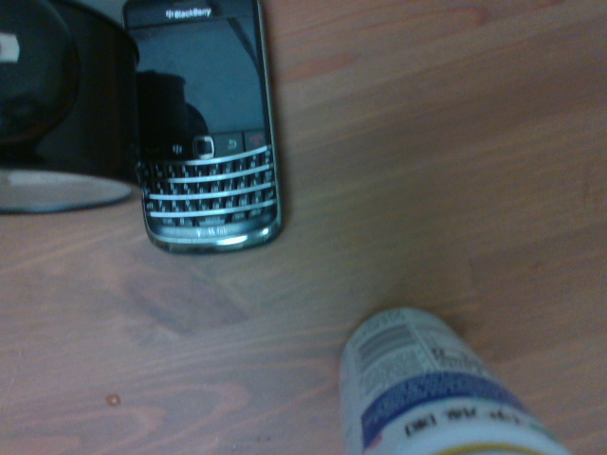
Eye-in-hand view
Question: Tell me the distance from the camera to the dark BlackBerry phone @ (203,134).
Options: 10.5 inches | 5.3 inches | 1.4 inches | 2.7 inches
Answer: 10.5 inches

Question: Tell me how far it is between the can @ (432,398) and the dark BlackBerry phone @ (203,134).
Options: 3.2 inches | 21.3 inches | 6.0 inches | 11.3 inches
Answer: 6.0 inches

Question: What's the as-the-crow-flies distance from the surface at (221,330) to the surface at (156,214)?
Options: 0.6 inches | 2.5 inches | 5.3 inches | 1.2 inches
Answer: 2.5 inches

Question: Could you tell me how far apart the surface at (505,117) and the surface at (323,141) really are?
Options: 2.1 inches | 3.5 inches
Answer: 3.5 inches

Question: Distance from camera to the can @ (432,398): does it exceed 4 inches?
Options: No | Yes
Answer: Yes

Question: With the surface at (452,407) as zero, what's the depth of the surface at (316,312)?
Options: 3.9 inches | 2.0 inches | 1.0 inches
Answer: 3.9 inches

Question: please estimate depth for the surface at (64,422)
Options: 11.2 inches | 6.5 inches | 19.4 inches
Answer: 11.2 inches

